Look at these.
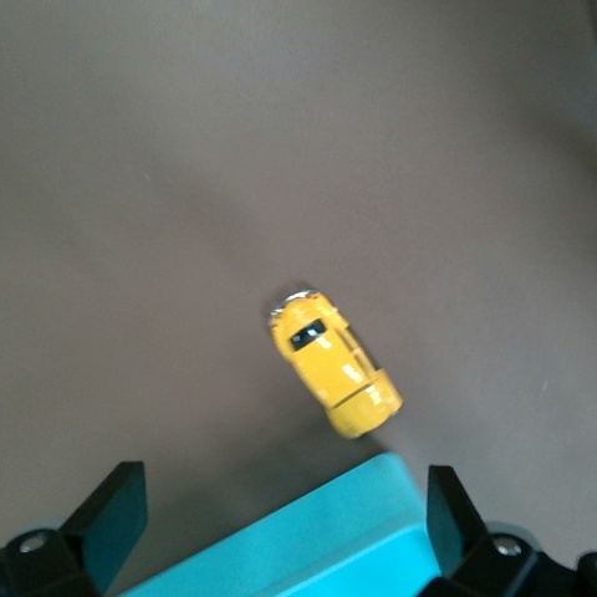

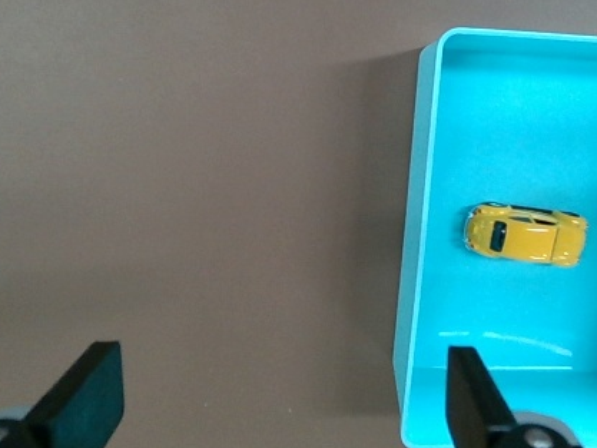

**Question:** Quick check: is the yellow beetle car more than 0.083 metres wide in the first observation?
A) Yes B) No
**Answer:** B

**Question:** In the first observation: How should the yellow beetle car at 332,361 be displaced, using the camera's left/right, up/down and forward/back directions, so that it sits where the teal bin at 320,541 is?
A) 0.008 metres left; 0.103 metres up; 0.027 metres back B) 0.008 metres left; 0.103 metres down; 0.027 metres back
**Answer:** B

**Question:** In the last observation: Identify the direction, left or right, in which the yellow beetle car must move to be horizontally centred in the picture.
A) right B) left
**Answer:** B

